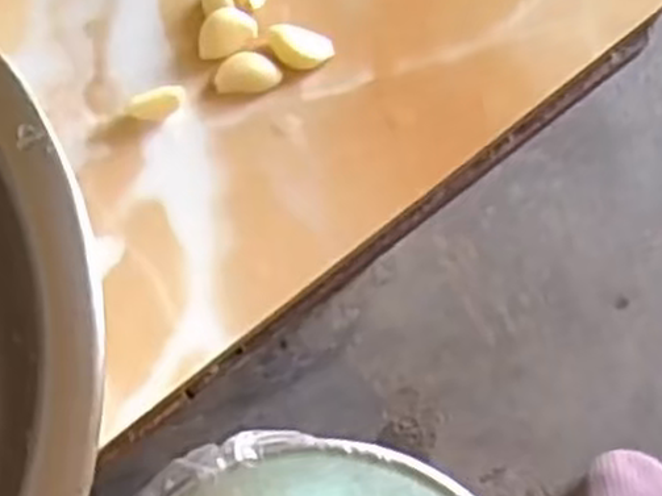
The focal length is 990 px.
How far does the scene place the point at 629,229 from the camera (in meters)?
0.78

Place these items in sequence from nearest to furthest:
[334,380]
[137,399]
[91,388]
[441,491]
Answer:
[91,388]
[137,399]
[441,491]
[334,380]

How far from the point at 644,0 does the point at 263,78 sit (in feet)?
0.49

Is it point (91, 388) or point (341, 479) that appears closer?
point (91, 388)

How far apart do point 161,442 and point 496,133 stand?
0.40 metres

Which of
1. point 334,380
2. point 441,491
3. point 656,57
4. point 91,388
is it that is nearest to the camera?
point 91,388

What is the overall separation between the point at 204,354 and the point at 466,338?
0.44 m

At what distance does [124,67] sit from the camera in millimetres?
365

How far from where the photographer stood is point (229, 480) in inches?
18.48

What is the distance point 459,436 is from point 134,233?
429 mm

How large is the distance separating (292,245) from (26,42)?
131 mm

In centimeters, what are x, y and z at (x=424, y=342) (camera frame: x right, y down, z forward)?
(6.7, 6.9, 73.8)

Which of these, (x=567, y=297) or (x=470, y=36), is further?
(x=567, y=297)

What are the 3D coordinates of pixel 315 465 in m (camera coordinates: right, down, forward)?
(-0.008, 0.105, 0.485)

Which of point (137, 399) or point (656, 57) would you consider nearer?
point (137, 399)

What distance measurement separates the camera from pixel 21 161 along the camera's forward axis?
256 millimetres

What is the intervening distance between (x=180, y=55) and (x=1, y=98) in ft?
0.38

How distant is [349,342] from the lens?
28.79 inches

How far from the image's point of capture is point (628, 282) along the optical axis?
76.2 centimetres

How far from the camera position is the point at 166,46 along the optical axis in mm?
370

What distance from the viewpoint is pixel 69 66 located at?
14.40 inches

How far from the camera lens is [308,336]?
73.7cm

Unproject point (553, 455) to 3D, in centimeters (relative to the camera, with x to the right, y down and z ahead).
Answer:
(15.3, 14.4, 71.5)
